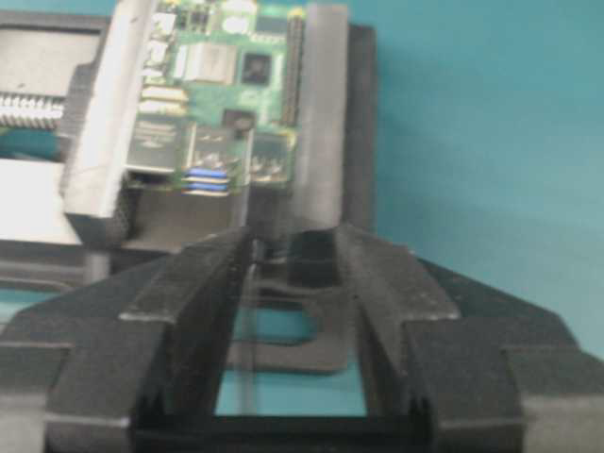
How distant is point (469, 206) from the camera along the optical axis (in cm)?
28.5

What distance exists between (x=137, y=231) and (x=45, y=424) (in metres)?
0.17

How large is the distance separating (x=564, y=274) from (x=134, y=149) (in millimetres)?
190

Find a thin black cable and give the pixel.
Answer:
(245, 310)

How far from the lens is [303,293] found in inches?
9.70

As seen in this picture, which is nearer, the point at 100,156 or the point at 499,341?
the point at 499,341

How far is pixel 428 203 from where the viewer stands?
0.28 m

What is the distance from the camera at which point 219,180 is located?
8.10 inches

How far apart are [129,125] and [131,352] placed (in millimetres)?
160

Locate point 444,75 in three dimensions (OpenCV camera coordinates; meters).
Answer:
(0.077, -0.083, 0.322)

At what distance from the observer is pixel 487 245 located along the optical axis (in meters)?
0.28

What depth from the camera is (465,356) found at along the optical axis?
0.261 feet

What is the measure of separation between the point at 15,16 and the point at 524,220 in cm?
27.6

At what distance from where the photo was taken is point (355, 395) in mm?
238

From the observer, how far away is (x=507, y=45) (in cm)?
33.3

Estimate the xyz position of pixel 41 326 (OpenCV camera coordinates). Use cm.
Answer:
(-3.5, 1.3, 8.4)

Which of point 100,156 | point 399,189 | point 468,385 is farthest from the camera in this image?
point 399,189

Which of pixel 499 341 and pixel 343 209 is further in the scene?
pixel 343 209
